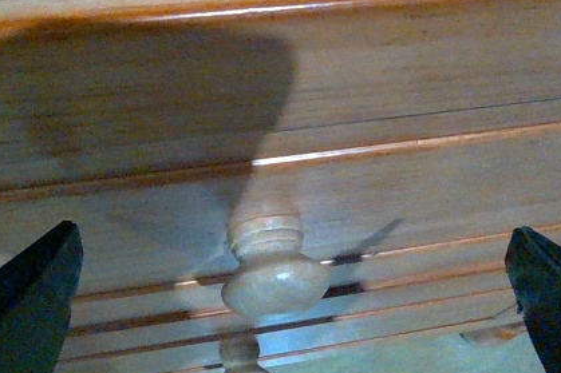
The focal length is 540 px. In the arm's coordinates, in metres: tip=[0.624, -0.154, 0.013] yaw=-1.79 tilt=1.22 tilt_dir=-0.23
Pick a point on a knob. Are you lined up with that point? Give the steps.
Knob: at (275, 278)
Where the gripper would land if it went straight down: (291, 245)
Offset right in the image ≈ -0.002 m
Offset up in the image ≈ -0.001 m
Image right, in the arm's axes = (cos(yaw), sin(yaw)) = (cos(-1.79), sin(-1.79)) = (-0.217, -0.976)
Image up, in the arm's axes = (-sin(yaw), cos(yaw)) = (0.976, -0.217)
Move = offset right · image right + offset up · image up = -0.002 · (-0.217, -0.976) + (-0.001) · (0.976, -0.217) = (-0.001, 0.002) m
Goal = tip + move = (0.624, -0.154) + (-0.001, 0.002) = (0.623, -0.152) m
Length of the move = √((-0.001)² + 0.002²) = 0.002 m
Lined up (within 0.02 m)? 0.002 < 0.02, so yes
